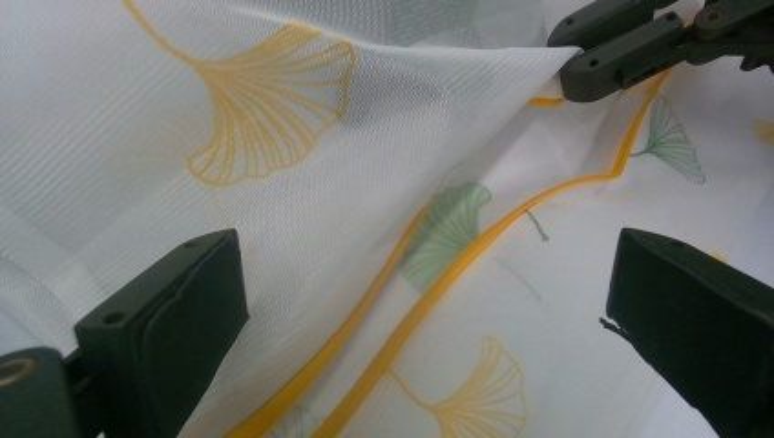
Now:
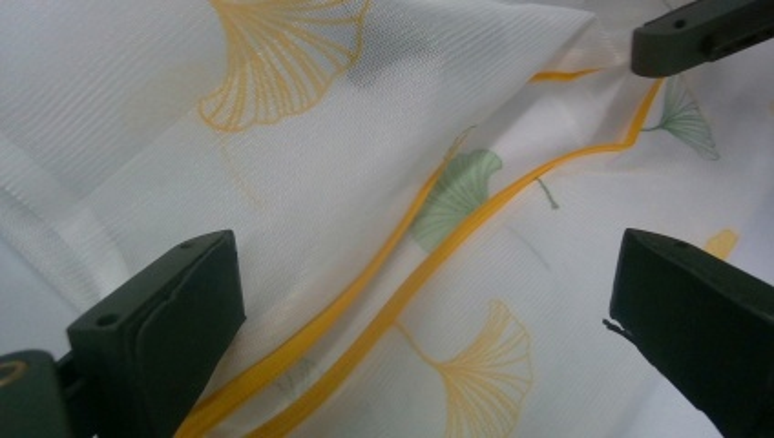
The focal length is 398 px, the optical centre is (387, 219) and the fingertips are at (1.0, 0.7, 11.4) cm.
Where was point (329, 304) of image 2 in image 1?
[323, 350]
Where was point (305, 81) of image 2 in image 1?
[294, 137]
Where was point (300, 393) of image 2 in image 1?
out of view
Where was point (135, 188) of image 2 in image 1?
[127, 243]
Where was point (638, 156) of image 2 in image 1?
[626, 182]
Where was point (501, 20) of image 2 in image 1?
[486, 63]
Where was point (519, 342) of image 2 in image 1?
[512, 378]
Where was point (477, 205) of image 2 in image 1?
[468, 240]
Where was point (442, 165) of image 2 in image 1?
[431, 200]
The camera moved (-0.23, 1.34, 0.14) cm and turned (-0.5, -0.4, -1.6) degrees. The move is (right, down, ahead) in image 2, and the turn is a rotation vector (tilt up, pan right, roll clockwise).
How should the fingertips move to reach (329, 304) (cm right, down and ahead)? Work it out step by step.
Same point in image 1: (323, 350)
Lens distortion: small
Without the rotation = (323, 350) rotated by (0.5, 0.4, 1.6) degrees = (322, 344)
Shift in y = 344 - 304 = 40 px
Pixels from centre = 344 - 219 = 125 px
Depth = (focal length * move down - pixels from centre * move ahead) / shift = (398 * 1.34 - 125 * 0.14) / 40 = (533.32 - 17.5) / 40 = 515.82 / 40 = 12.9 cm
Right of the camera = (x - centre x) * depth / focal length = (329 - 387) * 12.9 / 398 = -1.9 cm
Down from the camera = (y - centre y) * depth / focal length = (304 - 219) * 12.9 / 398 = 2.8 cm
From the fingertips = (right, down, depth) - fingertips = (-1.9, 2.8, 12.9) - (1.0, 0.7, 11.4) = (-2.9, 2.1, 1.5) cm
Between the fingers? no
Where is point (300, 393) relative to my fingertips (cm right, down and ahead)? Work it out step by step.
Same point in image 1: out of view, so can't triangulate
Depth by eye ~ 11.9 cm
Right of the camera = (x - centre x) * depth / focal length = (300 - 387) * 11.9 / 398 = -2.6 cm
Down from the camera = (y - centre y) * depth / focal length = (393 - 219) * 11.9 / 398 = 5.2 cm
From the fingertips = (right, down, depth) - fingertips = (-2.6, 5.2, 11.9) - (1.0, 0.7, 11.4) = (-3.6, 4.5, 0.5) cm
Between the fingers? no
